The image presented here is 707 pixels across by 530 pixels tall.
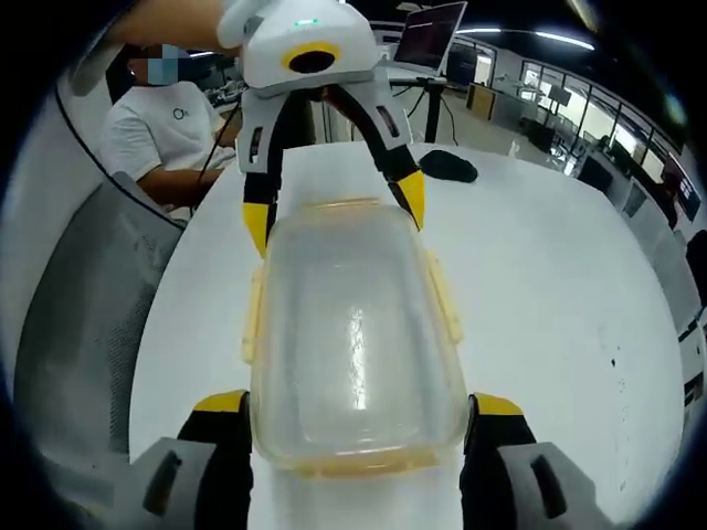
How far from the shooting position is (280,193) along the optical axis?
0.321m

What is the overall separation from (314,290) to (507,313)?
19.2 cm

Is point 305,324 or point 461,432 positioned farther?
point 305,324

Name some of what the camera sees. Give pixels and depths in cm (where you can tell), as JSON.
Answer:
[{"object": "grey mesh chair", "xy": [77, 320]}, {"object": "monitor", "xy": [431, 33]}, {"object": "container", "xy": [354, 331], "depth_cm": 12.3}, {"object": "seated person", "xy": [166, 120]}, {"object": "black mouse", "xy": [447, 166], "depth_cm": 33.0}]

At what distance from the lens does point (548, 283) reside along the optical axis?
0.216 m

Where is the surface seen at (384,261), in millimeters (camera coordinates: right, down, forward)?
(19, -13, 143)

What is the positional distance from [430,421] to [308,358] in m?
0.069

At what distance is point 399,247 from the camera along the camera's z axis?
148mm

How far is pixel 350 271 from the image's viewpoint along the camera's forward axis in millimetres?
140

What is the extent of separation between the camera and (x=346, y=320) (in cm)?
12.6

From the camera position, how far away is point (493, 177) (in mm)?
353

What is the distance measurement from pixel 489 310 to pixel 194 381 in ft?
0.963

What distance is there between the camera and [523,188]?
0.340 meters

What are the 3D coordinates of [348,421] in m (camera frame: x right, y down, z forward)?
(-0.003, 0.066, 0.096)

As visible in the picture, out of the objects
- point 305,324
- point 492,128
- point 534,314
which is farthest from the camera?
point 492,128

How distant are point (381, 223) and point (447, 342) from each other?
9.1 cm

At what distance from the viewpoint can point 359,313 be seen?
0.128 m

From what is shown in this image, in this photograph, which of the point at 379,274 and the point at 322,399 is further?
the point at 379,274
